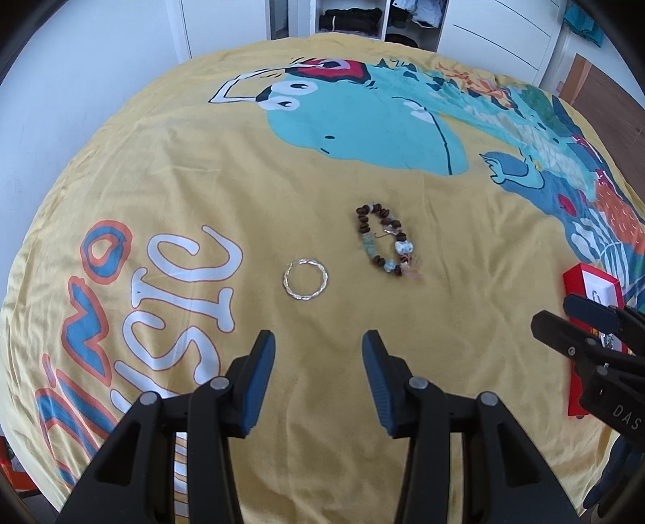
<question>What's the as-the-crow-flies distance from point (324, 391) to the bedspread at (200, 181)?</question>
<answer>The distance is about 25.6cm.</answer>
<question>What's the as-the-crow-flies distance from point (447, 329) to point (176, 368)?</question>
<answer>The distance is about 23.7cm.</answer>
<question>What's the as-the-crow-flies distance from point (507, 190) to point (225, 69)?</question>
<answer>The distance is about 70.0cm.</answer>
<question>What's the as-the-crow-flies distance from point (396, 147) to point (476, 437)?</question>
<answer>The distance is about 33.5cm.</answer>
<question>Estimate how far from the lens point (476, 437) is.</question>
<answer>Its depth is about 5.3cm.</answer>
